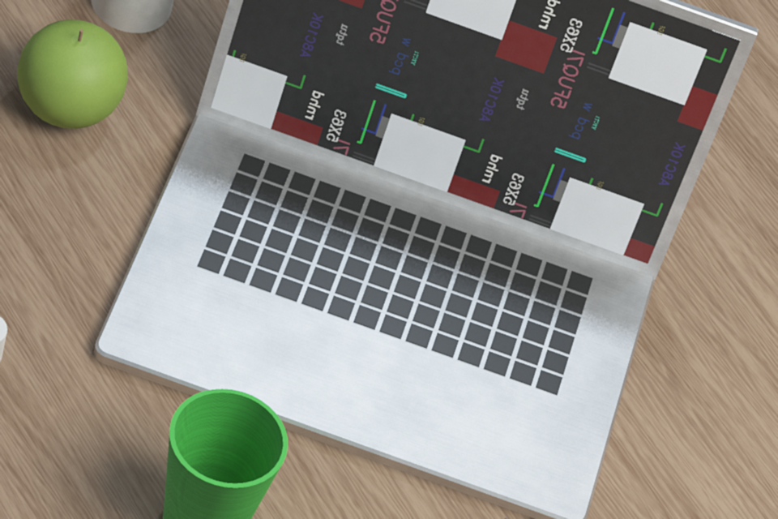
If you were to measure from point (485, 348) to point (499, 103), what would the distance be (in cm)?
17.2

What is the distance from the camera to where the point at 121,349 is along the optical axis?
6.755ft

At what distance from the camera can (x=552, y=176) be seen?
217.1 centimetres

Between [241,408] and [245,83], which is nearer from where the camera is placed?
[241,408]

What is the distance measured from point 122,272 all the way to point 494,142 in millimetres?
278

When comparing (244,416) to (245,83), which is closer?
(244,416)

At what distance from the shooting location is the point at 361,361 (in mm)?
2096

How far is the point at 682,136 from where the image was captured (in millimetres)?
2133

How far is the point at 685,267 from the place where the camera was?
222.8cm

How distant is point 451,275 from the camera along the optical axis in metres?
2.159

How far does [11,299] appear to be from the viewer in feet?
6.825

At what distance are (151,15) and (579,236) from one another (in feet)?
1.155

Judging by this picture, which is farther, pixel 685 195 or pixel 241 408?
pixel 685 195

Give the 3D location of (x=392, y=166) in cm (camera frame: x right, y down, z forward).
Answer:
(0.3, -6.6, 219.3)

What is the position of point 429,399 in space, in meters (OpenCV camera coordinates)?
(0.028, 0.095, 2.089)

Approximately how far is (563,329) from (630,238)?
0.088 metres

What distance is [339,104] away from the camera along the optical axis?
2174mm
